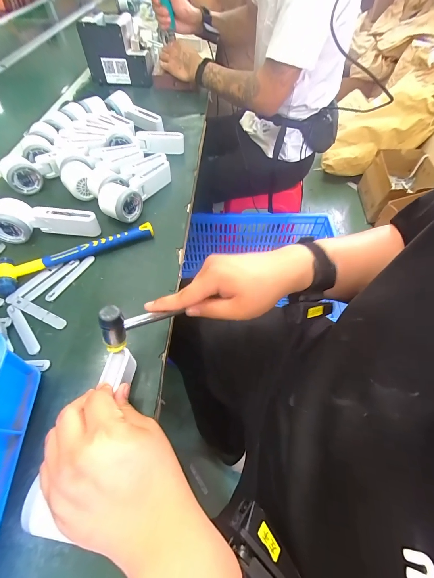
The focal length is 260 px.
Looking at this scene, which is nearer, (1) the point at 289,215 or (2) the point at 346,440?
(2) the point at 346,440

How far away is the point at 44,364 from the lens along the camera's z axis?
0.330 m

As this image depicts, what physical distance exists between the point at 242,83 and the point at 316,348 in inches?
26.68

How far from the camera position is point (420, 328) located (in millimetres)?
214

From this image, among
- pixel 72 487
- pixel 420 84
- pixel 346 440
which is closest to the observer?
pixel 72 487

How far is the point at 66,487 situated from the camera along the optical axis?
18.3 centimetres

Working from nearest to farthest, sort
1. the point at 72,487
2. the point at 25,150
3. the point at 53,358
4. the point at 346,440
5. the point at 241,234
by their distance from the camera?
the point at 72,487 → the point at 346,440 → the point at 53,358 → the point at 25,150 → the point at 241,234

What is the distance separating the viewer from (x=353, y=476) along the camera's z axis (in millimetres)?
214

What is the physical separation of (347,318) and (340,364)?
1.97 inches

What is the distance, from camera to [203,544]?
0.192 metres

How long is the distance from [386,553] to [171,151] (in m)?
0.684

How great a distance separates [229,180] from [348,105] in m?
1.816

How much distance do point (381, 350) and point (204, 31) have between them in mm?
989

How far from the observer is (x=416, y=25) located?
181.6cm

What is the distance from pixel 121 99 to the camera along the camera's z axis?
0.632 m

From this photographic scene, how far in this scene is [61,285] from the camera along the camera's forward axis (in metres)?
0.399

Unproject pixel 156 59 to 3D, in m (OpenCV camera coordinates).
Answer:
(-0.194, -0.732, 0.824)

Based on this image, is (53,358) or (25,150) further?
(25,150)

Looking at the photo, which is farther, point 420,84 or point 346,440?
point 420,84

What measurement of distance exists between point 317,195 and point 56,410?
1976 millimetres

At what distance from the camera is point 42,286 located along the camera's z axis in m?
0.398

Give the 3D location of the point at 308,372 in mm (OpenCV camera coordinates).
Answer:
(115, 106, 327)

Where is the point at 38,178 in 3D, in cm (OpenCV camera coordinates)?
(-35.1, -21.8, 50.9)
